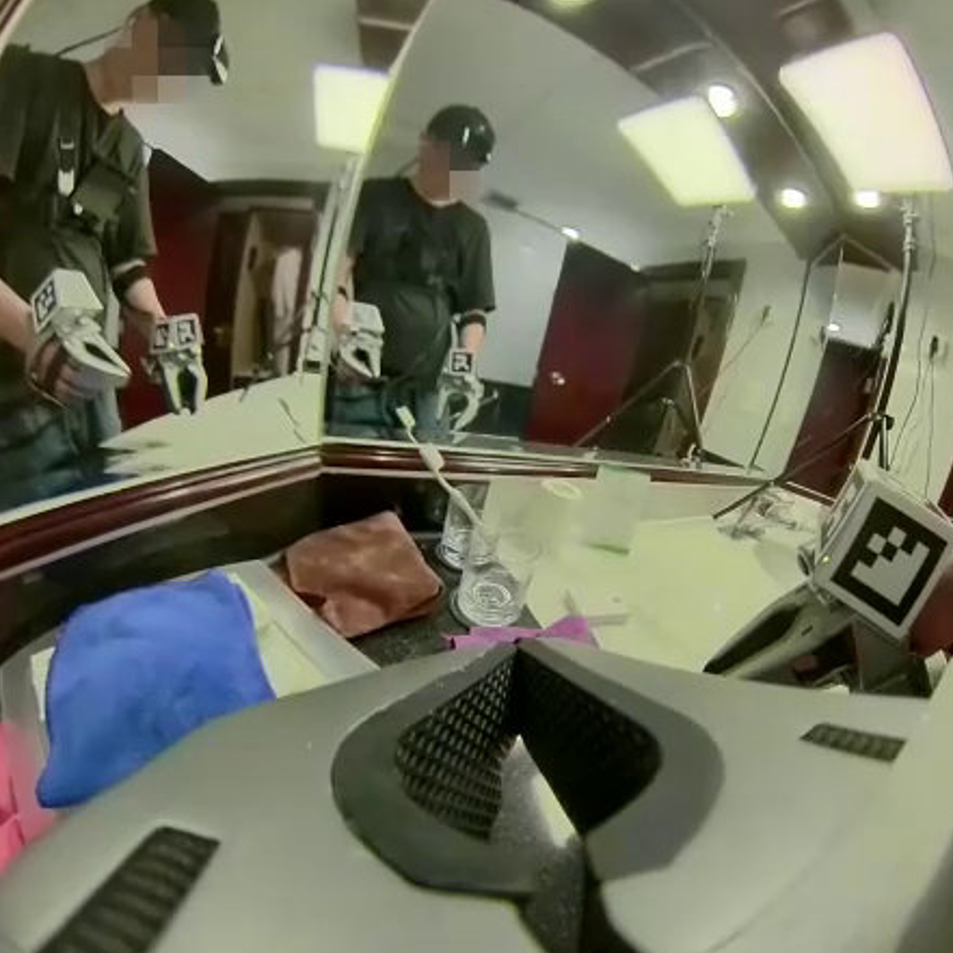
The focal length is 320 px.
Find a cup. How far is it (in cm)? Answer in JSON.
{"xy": [491, 571], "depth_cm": 33.1}
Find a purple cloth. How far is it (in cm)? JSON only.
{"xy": [573, 629], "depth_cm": 30.2}
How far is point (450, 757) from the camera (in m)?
0.065
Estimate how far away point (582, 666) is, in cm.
8.3
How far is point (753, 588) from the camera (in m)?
0.516
